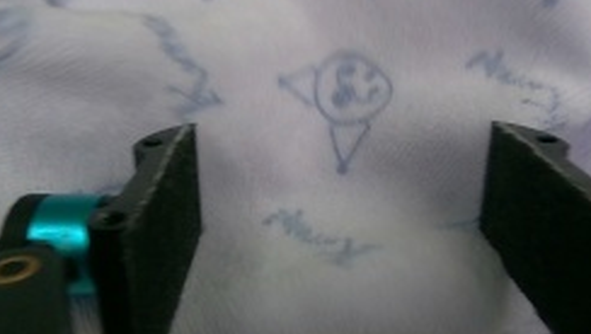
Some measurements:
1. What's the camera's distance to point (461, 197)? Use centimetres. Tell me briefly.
Point (461, 197) lies at roughly 13.8 centimetres from the camera.
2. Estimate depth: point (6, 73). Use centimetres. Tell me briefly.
In this image, the depth of point (6, 73) is roughly 13.7 centimetres.
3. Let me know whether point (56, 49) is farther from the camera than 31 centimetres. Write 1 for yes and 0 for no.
0
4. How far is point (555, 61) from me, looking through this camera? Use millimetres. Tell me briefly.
In camera coordinates, point (555, 61) has a depth of 145 millimetres.
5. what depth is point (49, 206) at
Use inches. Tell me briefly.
From where the picture was taken, point (49, 206) is about 3.4 inches away.
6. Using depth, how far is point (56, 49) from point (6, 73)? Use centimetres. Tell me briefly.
The 3D distance between point (56, 49) and point (6, 73) comes to 1.7 centimetres.
